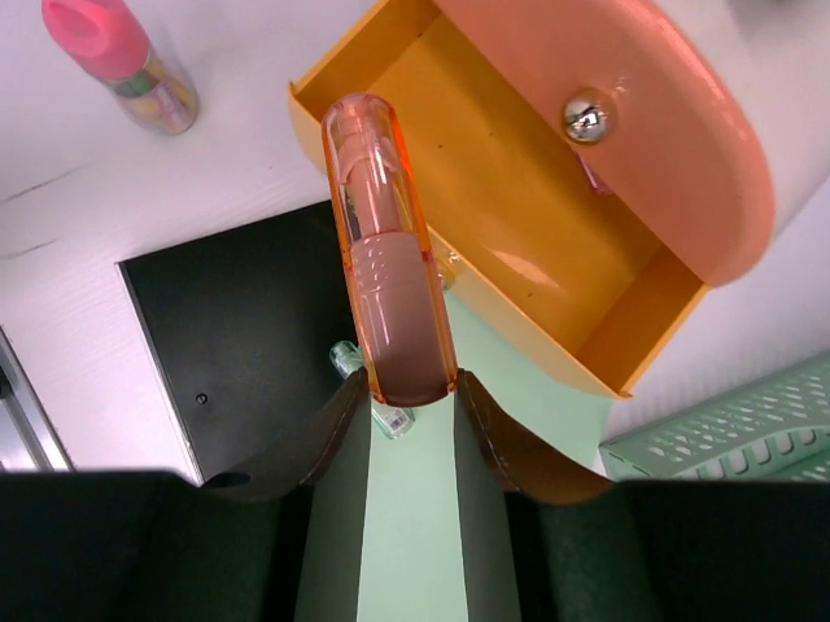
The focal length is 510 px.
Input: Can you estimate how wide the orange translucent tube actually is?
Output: 3 cm.
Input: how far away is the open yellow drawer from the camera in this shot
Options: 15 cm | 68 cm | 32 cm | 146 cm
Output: 32 cm
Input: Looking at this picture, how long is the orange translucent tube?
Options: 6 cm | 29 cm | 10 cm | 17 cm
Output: 10 cm
